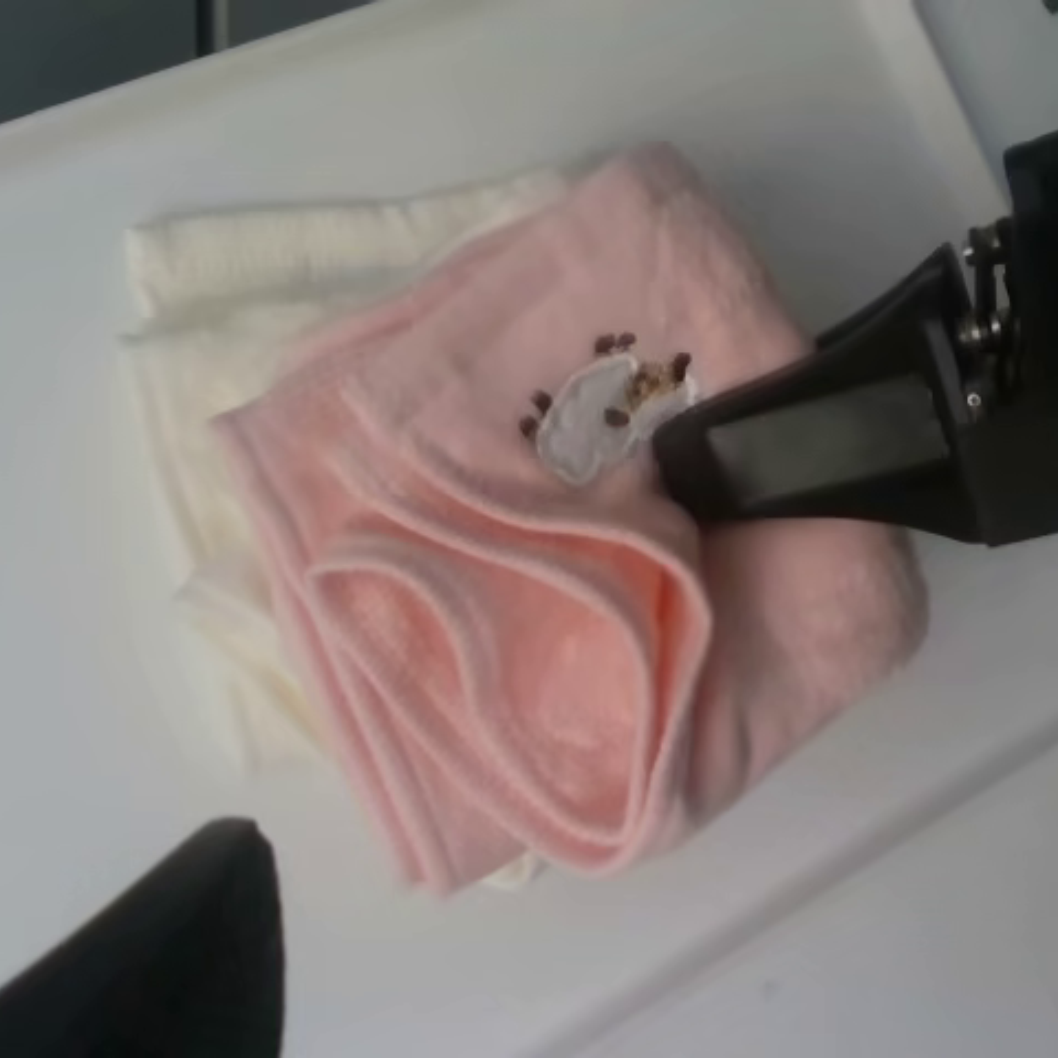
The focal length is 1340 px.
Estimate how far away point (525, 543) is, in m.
0.272
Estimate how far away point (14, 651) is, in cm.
31.0
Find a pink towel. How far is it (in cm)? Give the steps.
Position in the image: (558, 673)
Opposite edges: (417, 288), (724, 805)
Size in the image = sqrt((724 - 417)**2 + (805 - 288)**2) = 601 px
Real size ~ 12.6 cm
Distance = focal length * real size / size in the image = 1340 * 12.6 / 601 = 28.1 cm
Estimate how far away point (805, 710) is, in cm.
28.9
